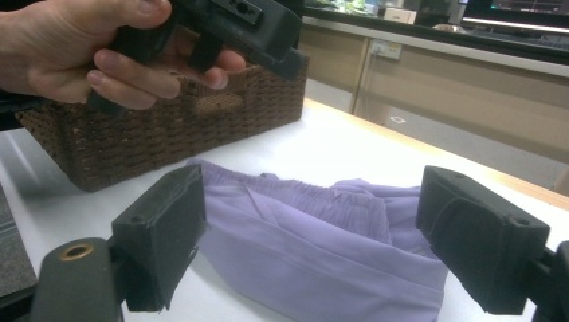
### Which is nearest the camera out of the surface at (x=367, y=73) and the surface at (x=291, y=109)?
surface at (x=291, y=109)

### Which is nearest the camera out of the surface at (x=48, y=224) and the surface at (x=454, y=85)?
surface at (x=48, y=224)

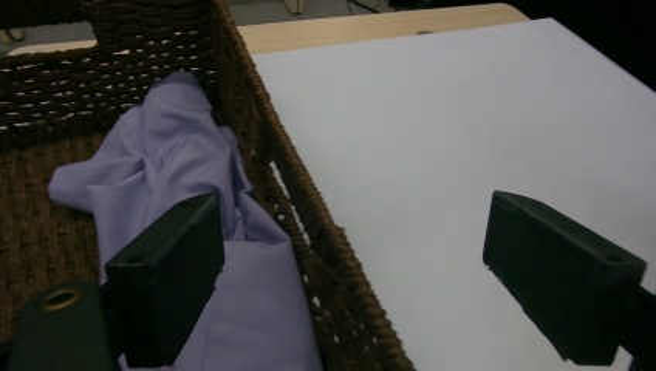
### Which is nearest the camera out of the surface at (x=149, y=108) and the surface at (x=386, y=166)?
surface at (x=149, y=108)

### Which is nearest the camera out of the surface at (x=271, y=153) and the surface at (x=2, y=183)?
surface at (x=271, y=153)

